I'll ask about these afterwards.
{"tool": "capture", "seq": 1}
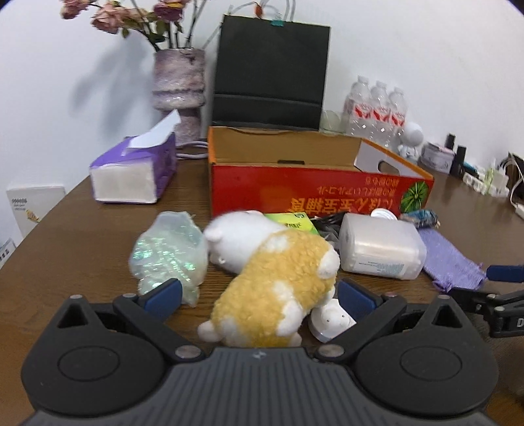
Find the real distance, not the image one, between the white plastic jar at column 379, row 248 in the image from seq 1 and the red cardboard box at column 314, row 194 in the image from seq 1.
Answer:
It's about 3.9 inches.
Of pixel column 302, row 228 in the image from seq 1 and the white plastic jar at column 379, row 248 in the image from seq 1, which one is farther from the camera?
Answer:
pixel column 302, row 228 in the image from seq 1
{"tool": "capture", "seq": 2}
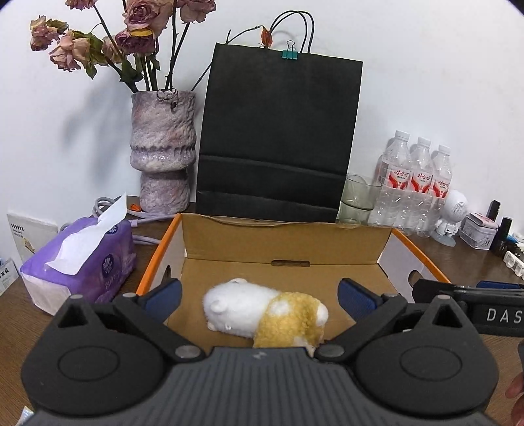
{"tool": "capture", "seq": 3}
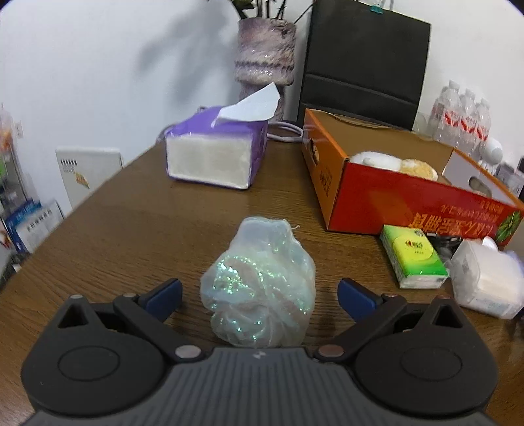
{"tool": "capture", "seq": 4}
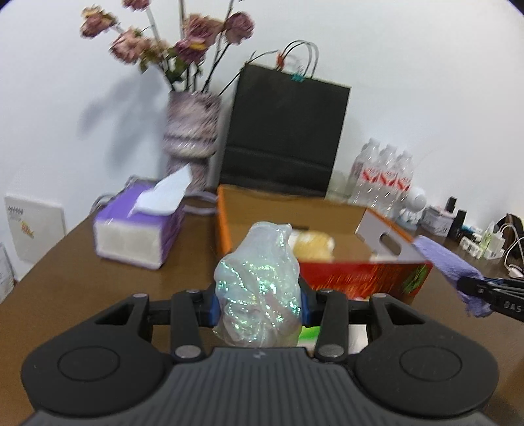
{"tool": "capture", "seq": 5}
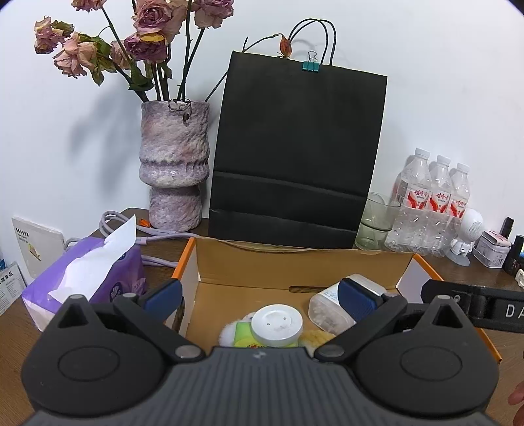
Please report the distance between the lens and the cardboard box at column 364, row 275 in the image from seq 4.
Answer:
Depth: 11.1 inches.
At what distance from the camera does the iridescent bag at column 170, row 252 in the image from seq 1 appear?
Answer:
6.3 inches or so.
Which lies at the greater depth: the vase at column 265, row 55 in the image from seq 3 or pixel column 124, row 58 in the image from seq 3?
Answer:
Pixel column 124, row 58 in the image from seq 3 lies farther out.
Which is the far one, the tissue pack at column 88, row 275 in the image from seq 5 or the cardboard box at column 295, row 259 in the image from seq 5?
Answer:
That would be the cardboard box.
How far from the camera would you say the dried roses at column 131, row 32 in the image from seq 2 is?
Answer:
Looks like 8.9 inches.
